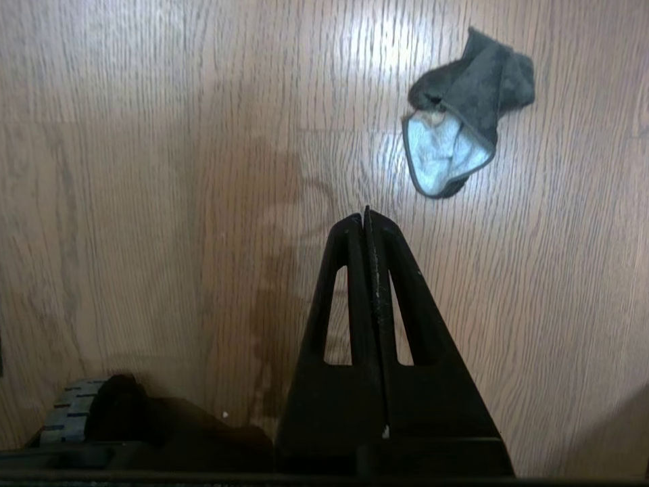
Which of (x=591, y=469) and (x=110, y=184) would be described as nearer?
(x=110, y=184)

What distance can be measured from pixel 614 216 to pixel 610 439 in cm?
30.5

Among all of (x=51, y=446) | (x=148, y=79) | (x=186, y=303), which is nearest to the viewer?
(x=51, y=446)

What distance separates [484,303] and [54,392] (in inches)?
23.30

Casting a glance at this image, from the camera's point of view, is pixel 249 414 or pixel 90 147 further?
pixel 249 414

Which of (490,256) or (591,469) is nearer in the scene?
(490,256)

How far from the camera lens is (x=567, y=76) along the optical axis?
48.0 centimetres

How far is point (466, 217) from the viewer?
1.708ft

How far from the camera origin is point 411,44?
1.569 feet

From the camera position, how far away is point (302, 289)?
1.799 feet

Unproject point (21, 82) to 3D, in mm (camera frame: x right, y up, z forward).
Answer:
(-356, 188, 506)

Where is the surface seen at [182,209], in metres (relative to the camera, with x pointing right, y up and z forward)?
(-0.176, 0.042, 0.532)

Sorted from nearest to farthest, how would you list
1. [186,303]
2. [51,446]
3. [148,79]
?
[51,446], [148,79], [186,303]

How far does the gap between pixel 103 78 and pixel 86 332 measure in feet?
1.063

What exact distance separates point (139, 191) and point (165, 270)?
0.337 feet

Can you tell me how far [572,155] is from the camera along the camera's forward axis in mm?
499

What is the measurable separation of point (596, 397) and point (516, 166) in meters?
0.328

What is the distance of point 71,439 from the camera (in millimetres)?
462

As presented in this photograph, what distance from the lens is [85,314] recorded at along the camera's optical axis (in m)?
0.570

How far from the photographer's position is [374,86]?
0.490 metres

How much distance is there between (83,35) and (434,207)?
1.475 ft

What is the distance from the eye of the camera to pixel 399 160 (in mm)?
508

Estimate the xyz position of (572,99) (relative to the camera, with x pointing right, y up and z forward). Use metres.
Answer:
(0.278, 0.162, 0.485)
